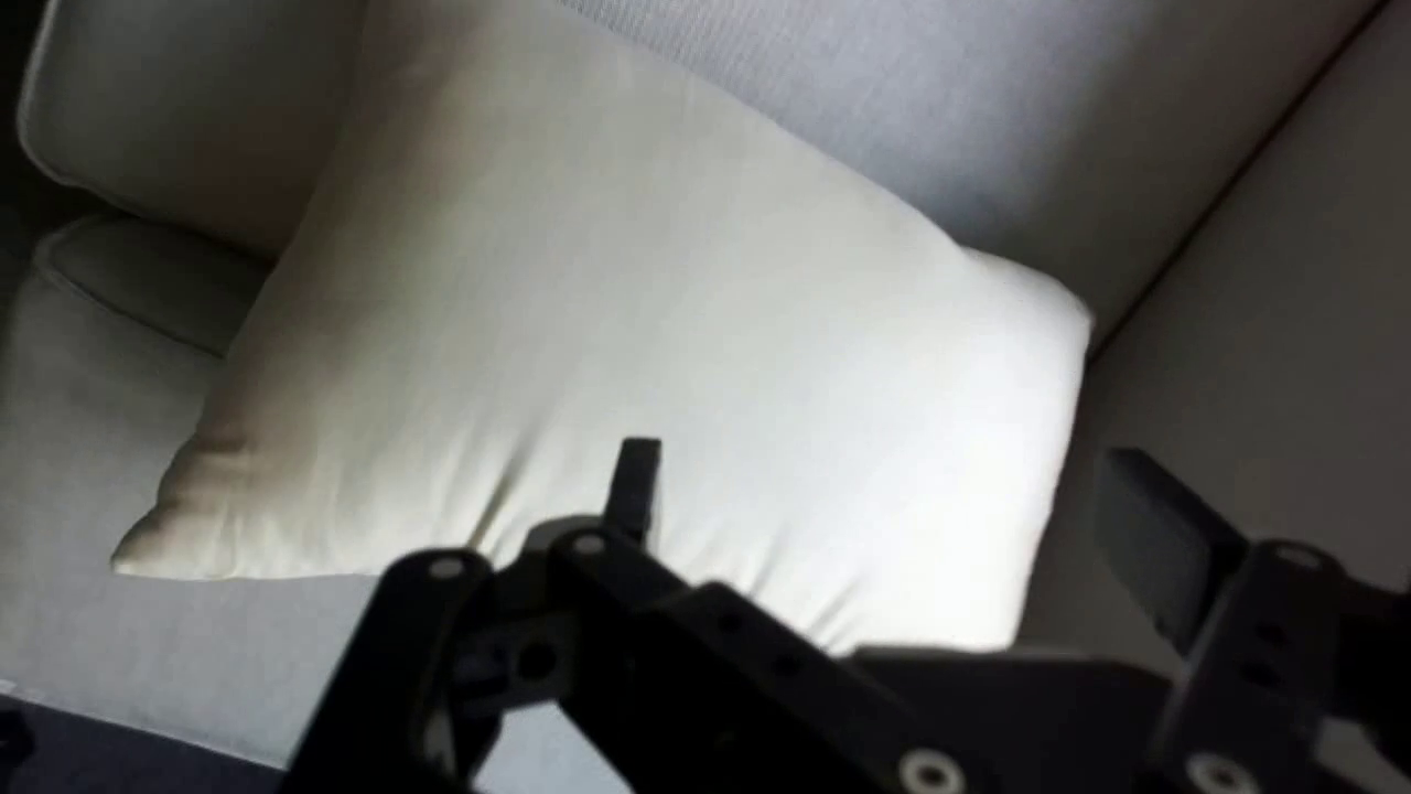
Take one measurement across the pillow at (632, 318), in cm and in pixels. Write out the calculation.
True span ≈ 38.1 cm
Opposite edges: (270, 280), (1081, 367)
Apparent span = √((1081 - 270)² + (367 - 280)²) = 816 px
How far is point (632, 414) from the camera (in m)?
0.31
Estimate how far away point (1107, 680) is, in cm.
9.3
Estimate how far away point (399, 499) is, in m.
0.30
